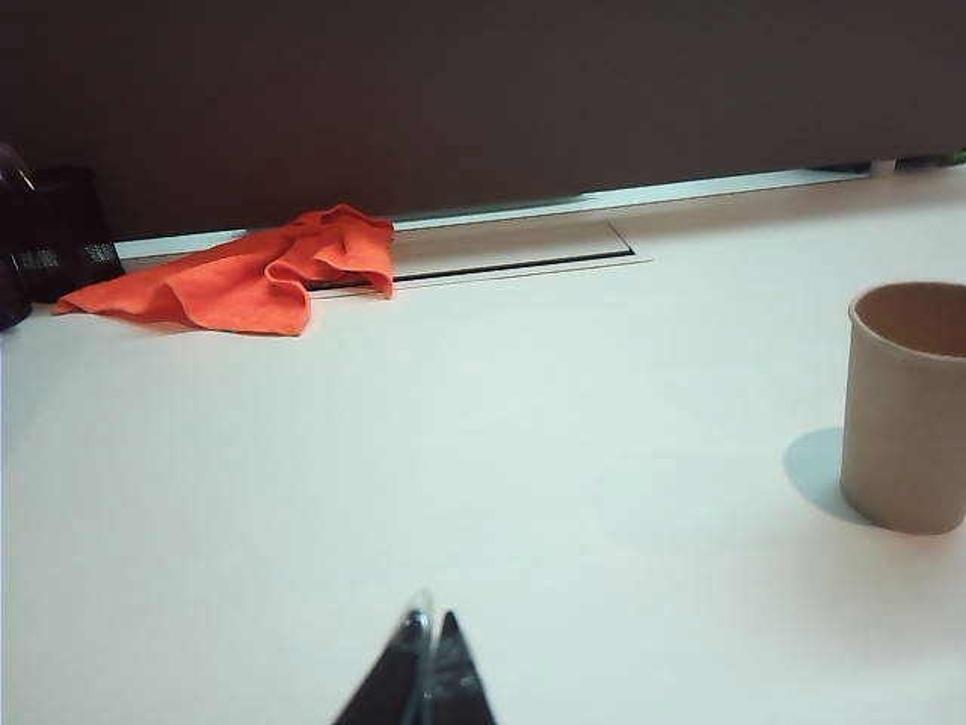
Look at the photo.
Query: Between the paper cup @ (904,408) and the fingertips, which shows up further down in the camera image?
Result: the fingertips
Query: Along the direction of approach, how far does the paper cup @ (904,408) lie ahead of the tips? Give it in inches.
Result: about 6.6 in
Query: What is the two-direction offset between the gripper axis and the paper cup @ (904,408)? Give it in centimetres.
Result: right by 17.0 cm / down by 6.9 cm
